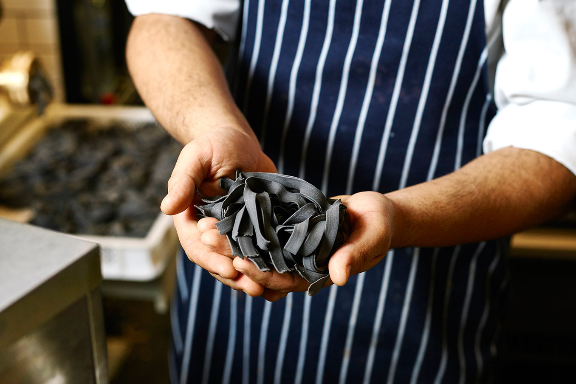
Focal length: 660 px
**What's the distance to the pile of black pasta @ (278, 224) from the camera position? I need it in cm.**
65.0 cm

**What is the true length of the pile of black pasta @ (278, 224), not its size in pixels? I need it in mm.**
135 mm

